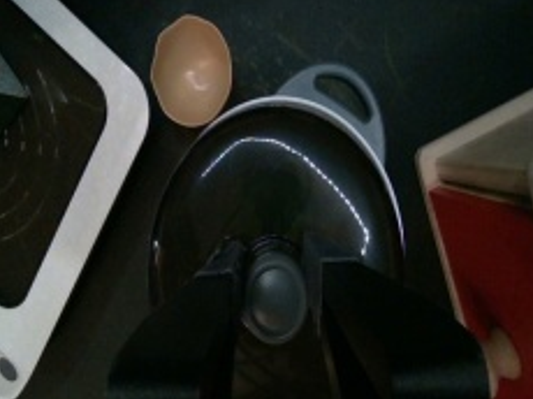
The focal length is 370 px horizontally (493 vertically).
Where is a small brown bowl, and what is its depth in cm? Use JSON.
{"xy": [191, 63], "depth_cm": 20.6}
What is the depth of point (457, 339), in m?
0.075
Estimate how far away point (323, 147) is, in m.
0.147
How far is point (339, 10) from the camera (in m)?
0.216
